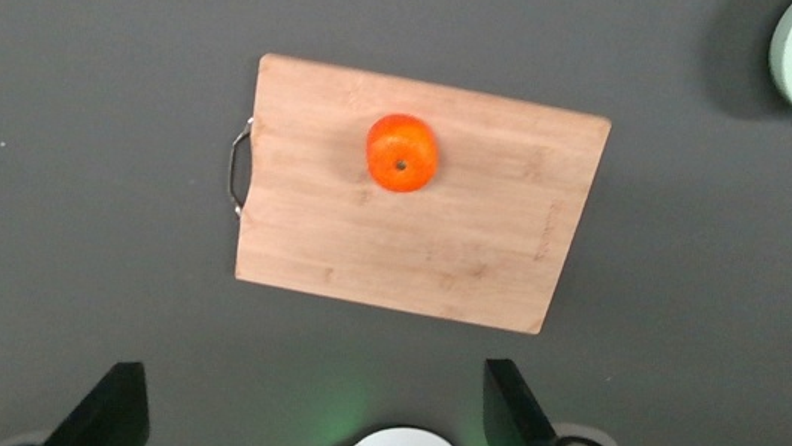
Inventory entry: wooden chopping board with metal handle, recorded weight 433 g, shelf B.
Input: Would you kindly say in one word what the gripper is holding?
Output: Nothing
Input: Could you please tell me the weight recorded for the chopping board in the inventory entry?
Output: 433 g
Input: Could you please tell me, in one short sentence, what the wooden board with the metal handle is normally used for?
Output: It is normally used for cutting and preparing food.
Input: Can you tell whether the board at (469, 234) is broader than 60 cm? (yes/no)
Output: no
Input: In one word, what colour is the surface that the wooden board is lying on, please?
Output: Grey
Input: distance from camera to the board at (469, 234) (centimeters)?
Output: 58.0
